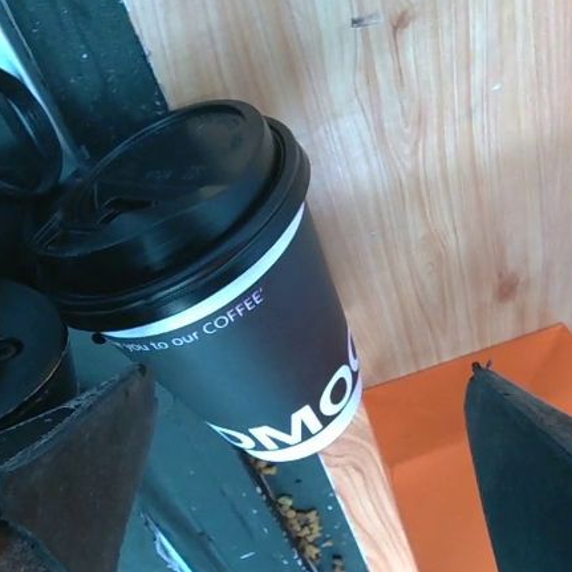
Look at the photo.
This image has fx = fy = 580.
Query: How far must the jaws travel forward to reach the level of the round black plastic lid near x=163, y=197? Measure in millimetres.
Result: 40 mm from the fingertips.
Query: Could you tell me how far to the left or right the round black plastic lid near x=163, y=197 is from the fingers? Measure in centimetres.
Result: Roughly 4 cm left.
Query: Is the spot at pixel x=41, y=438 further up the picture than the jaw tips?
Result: No.
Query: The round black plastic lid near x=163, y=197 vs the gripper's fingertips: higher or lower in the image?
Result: In the image, the round black plastic lid near x=163, y=197 appears higher than the gripper's fingertips.
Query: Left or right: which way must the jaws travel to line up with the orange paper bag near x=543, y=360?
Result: Should be right.
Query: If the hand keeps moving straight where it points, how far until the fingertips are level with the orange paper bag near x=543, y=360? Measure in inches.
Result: About 3 in along the axis.
